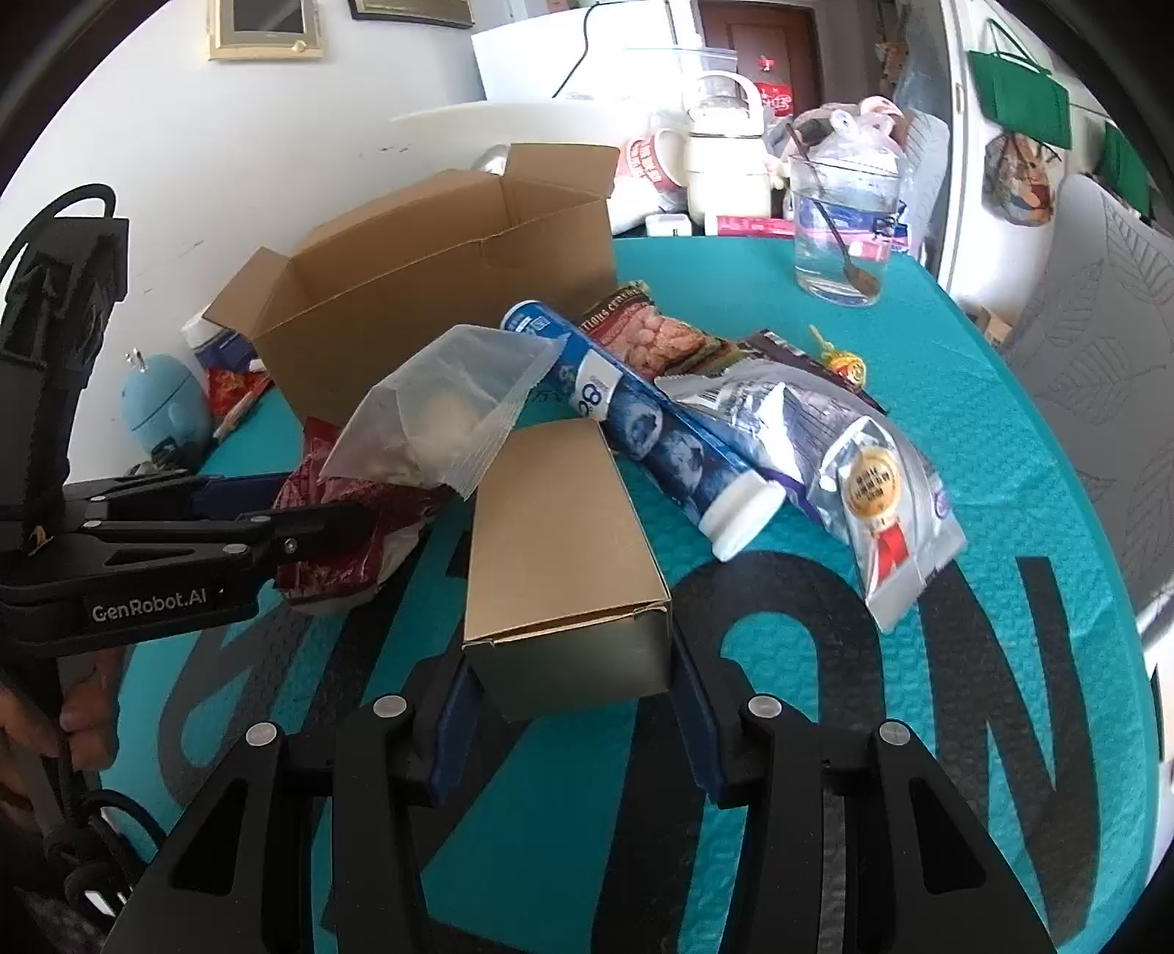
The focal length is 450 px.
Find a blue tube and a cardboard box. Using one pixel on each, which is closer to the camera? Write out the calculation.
Blue tube: at (719, 492), depth ≈ 14.2 cm
Cardboard box: at (569, 594), depth ≈ 9.9 cm
Compare the depths: 9.9 < 14.2
Answer: cardboard box
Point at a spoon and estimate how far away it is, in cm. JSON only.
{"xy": [866, 282], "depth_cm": 25.4}
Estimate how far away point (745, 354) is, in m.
0.196
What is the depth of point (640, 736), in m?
0.123
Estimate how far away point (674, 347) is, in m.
0.192
